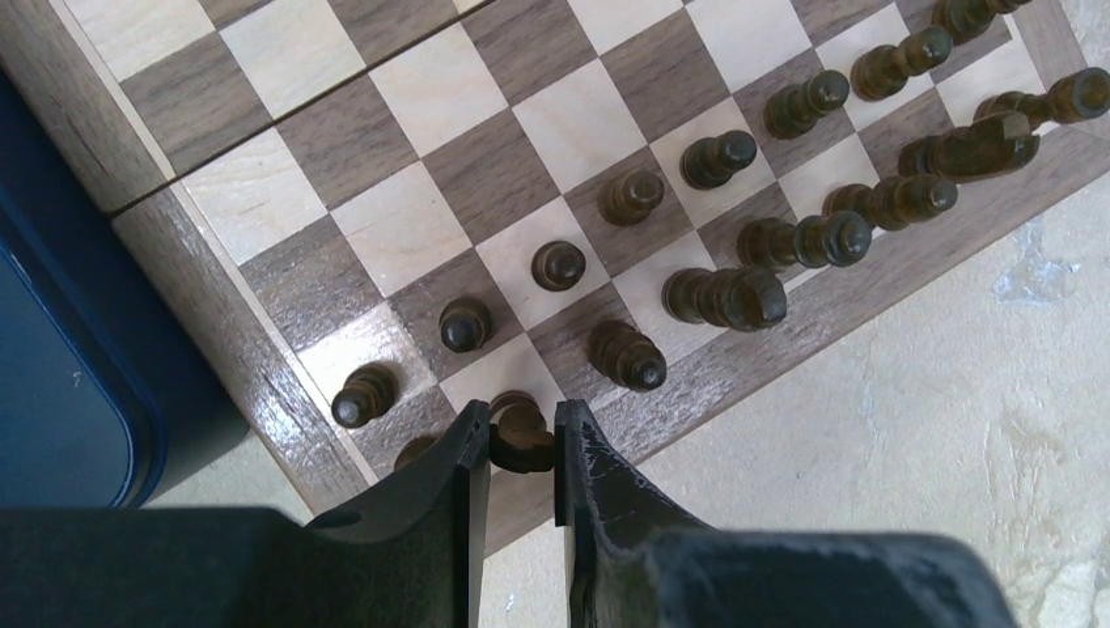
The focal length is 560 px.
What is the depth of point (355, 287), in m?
0.165
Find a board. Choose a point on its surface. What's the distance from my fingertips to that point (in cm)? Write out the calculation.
Where the fingertips would meet: at (533, 414), depth ≈ 14.8 cm
Board: at (380, 208), depth ≈ 16.4 cm
Forward = object depth − fingertip depth = 16.4 − 14.8 = 1.6 cm
Right of the fingertips ≈ -4.6 cm
Down from the fingertips ≈ -5.7 cm
Total distance = √(forward² + right² + down²) = √(1.6² + (-4.6)² + (-5.7)²) = 7.5 cm
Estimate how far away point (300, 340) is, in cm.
16.5
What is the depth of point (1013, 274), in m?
0.215
